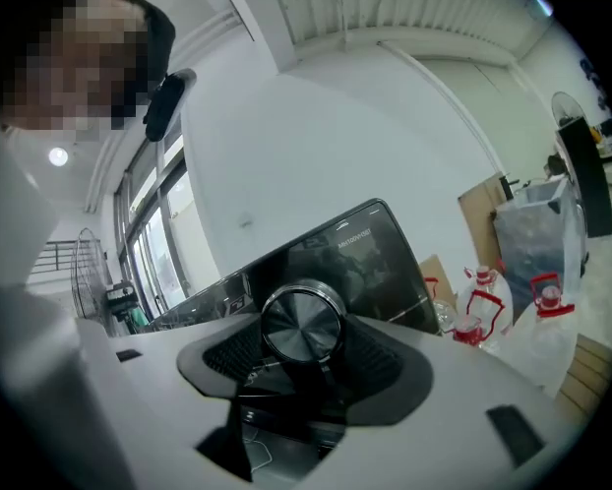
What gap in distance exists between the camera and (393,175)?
792 millimetres

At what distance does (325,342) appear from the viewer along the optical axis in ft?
0.323

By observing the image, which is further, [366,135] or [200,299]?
[366,135]

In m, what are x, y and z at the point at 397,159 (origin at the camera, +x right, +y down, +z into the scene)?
(0.573, -0.536, 0.780)

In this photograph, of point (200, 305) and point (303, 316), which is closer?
point (303, 316)

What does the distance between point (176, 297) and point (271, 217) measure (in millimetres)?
1917

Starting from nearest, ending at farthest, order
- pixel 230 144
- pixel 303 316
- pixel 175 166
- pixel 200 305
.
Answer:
pixel 303 316
pixel 200 305
pixel 230 144
pixel 175 166

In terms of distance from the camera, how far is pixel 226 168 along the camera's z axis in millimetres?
1014

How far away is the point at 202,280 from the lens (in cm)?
149.6

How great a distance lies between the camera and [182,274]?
1558mm

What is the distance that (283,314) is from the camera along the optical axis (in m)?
0.103

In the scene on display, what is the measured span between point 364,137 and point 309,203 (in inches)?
22.76

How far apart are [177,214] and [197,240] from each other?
1.846 feet

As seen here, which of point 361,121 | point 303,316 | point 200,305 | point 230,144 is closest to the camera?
point 303,316

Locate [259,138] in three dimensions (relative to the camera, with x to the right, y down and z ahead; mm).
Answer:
(-350, -802, 953)

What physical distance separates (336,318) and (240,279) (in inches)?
3.40

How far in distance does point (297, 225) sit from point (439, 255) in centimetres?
91.7

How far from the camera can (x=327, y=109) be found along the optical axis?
33.37 inches

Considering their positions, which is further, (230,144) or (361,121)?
(230,144)

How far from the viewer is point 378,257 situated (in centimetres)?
11.3

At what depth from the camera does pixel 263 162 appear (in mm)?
952

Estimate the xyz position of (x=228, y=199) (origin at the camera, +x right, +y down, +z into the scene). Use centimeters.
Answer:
(-57.6, -34.2, 101.5)

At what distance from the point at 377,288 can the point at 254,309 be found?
0.347 ft
